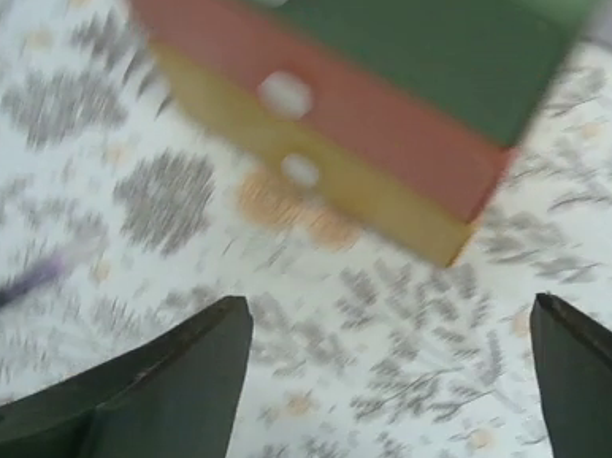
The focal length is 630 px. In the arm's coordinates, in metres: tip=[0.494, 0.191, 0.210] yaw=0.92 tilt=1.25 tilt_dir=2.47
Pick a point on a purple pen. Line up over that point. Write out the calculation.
Purple pen: pixel (43, 271)
Where the gripper would land: (368, 402)
Error right in the image ≈ -0.178 m
Error up in the image ≈ 0.066 m
Image right, in the arm's axes = (cos(yaw), sin(yaw)) = (cos(0.92), sin(0.92)) = (0.606, 0.796)
Image up, in the arm's axes = (-sin(yaw), cos(yaw)) = (-0.796, 0.606)
Move = error right × image right + error up × image up = -0.178 × (0.606, 0.796) + 0.066 × (-0.796, 0.606) = (-0.160, -0.102) m
Target = tip + move = (0.494, 0.191) + (-0.160, -0.102) = (0.334, 0.089) m
Length of the move = √((-0.160)² + (-0.102)²) = 0.190 m
Lined up before the move (within 0.02 m)? 0.190 ≥ 0.02, so no
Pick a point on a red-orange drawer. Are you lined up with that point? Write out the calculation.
Red-orange drawer: pixel (371, 119)
Where the gripper would land: (368, 402)
Error right in the image ≈ -0.004 m
Error up in the image ≈ 0.093 m
Image right, in the arm's axes = (cos(yaw), sin(yaw)) = (cos(0.92), sin(0.92)) = (0.606, 0.796)
Image up, in the arm's axes = (-sin(yaw), cos(yaw)) = (-0.796, 0.606)
Move = error right × image right + error up × image up = -0.004 × (0.606, 0.796) + 0.093 × (-0.796, 0.606) = (-0.076, 0.053) m
Target = tip + move = (0.494, 0.191) + (-0.076, 0.053) = (0.418, 0.244) m
Length of the move = √((-0.076)² + 0.053²) = 0.093 m
Lined up (within 0.02 m)? 0.093 ≥ 0.02, so no
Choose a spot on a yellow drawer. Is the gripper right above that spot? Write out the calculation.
Yellow drawer: pixel (368, 195)
Where the gripper would land: (368, 402)
Error right in the image ≈ -0.003 m
Error up in the image ≈ 0.097 m
Image right, in the arm's axes = (cos(yaw), sin(yaw)) = (cos(0.92), sin(0.92)) = (0.606, 0.796)
Image up, in the arm's axes = (-sin(yaw), cos(yaw)) = (-0.796, 0.606)
Move = error right × image right + error up × image up = -0.003 × (0.606, 0.796) + 0.097 × (-0.796, 0.606) = (-0.079, 0.056) m
Target = tip + move = (0.494, 0.191) + (-0.079, 0.056) = (0.415, 0.247) m
Length of the move = √((-0.079)² + 0.056²) = 0.097 m
Lined up (within 0.02 m)? 0.097 ≥ 0.02, so no
